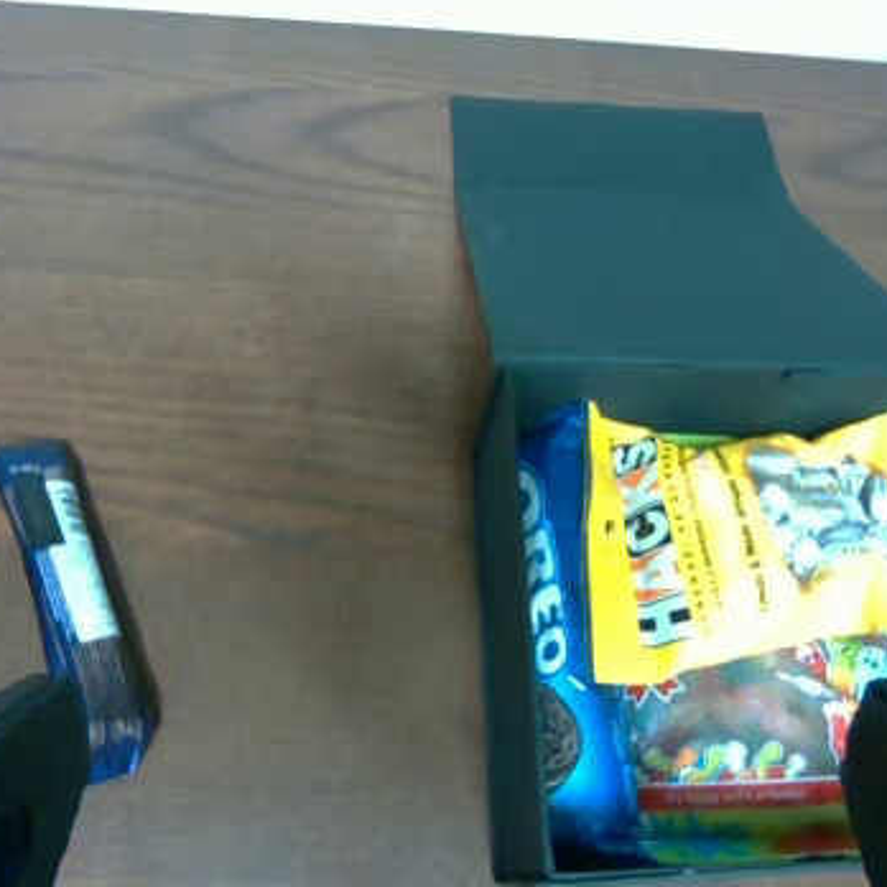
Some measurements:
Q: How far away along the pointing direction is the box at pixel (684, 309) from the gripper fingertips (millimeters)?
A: 282
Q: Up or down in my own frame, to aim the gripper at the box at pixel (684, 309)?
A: down
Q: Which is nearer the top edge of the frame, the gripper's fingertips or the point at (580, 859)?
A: The gripper's fingertips
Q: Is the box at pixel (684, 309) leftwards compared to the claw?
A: No
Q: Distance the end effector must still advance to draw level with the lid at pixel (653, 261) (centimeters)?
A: 33.3
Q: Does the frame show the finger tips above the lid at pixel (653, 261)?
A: No
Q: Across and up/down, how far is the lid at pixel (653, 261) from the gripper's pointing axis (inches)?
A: 3.8 to the right; 1.3 down
